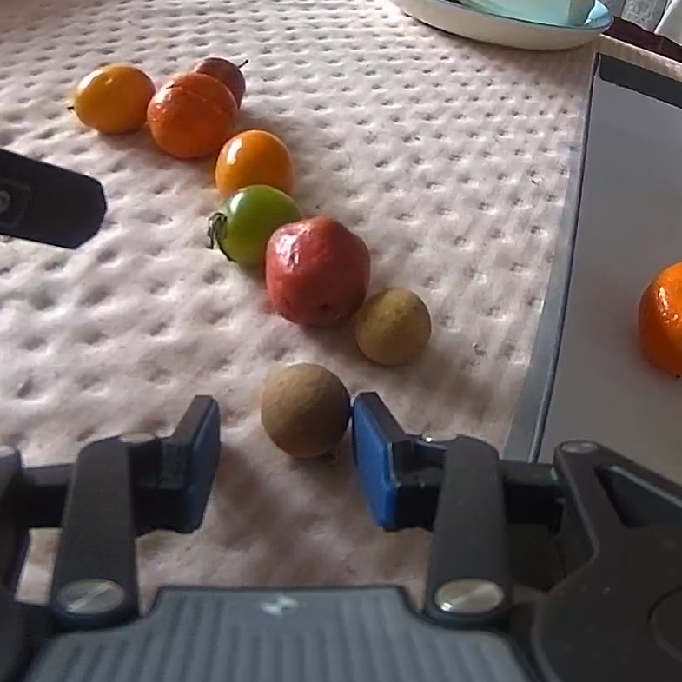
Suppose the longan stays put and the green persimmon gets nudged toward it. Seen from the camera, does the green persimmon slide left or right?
right
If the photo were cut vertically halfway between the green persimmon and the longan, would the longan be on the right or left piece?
right
